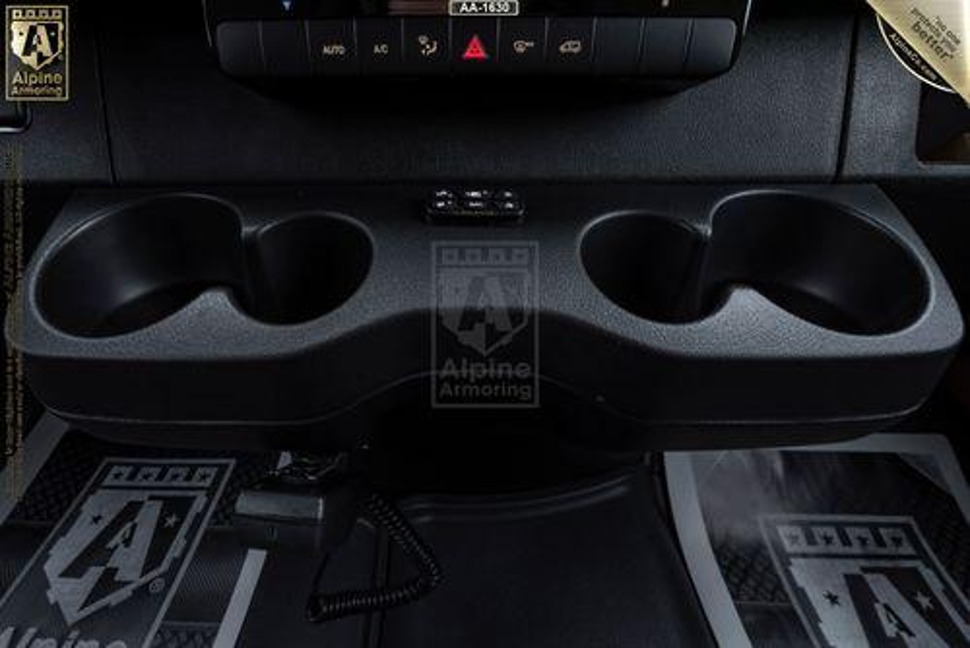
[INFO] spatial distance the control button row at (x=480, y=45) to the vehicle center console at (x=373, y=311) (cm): 11.6
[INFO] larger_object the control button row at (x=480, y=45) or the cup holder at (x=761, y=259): control button row
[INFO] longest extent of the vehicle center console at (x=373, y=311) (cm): 40.1
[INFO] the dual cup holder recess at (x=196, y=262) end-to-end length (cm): 15.0
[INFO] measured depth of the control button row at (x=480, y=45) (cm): 46.8
